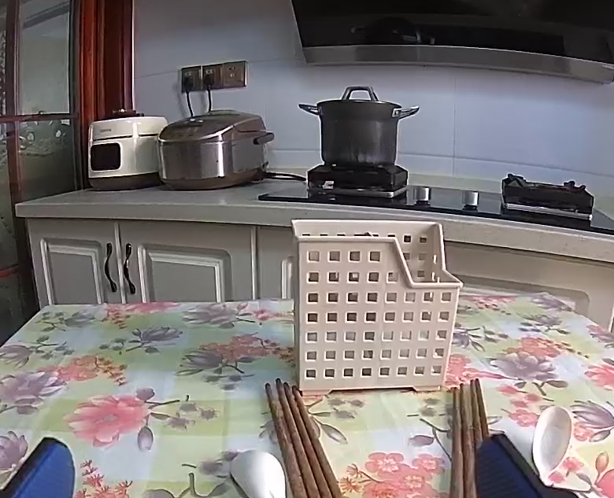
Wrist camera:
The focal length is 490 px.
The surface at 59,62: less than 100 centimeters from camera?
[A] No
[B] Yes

A

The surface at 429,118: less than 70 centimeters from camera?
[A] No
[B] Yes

A

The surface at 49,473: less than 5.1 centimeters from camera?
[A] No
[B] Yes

A

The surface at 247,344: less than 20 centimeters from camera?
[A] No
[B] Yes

A

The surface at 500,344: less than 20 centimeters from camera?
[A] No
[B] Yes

A

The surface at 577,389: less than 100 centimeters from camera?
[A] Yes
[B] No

A

